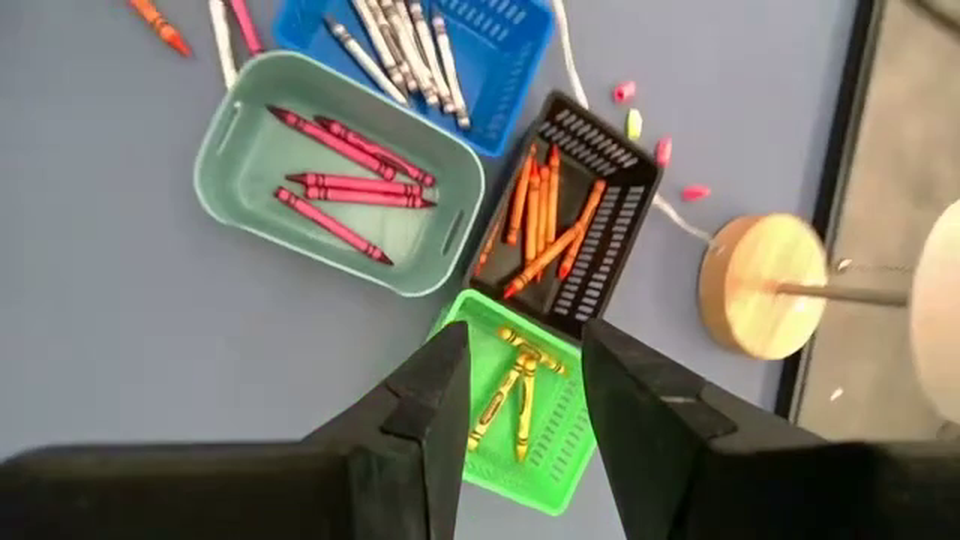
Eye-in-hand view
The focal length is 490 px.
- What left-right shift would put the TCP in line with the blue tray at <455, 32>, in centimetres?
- Around 3.0cm to the left.
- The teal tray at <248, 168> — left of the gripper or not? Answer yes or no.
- yes
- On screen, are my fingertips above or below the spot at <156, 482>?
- The fingertips appear above the spot at <156, 482> in the frame.
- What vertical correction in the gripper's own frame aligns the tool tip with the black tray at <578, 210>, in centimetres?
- The gripper should go 4.3cm down.
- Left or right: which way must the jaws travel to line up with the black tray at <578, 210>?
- right
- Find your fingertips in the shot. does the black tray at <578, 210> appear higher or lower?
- In the shot, the black tray at <578, 210> appears higher than the fingertips.
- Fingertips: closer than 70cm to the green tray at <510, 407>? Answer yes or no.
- yes
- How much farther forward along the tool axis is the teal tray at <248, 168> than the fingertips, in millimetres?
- Looks like 221mm.
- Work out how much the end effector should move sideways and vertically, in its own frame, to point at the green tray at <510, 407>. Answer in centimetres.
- Move 1.3cm to the right and 18.8cm down.
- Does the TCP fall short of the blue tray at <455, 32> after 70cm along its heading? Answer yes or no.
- no
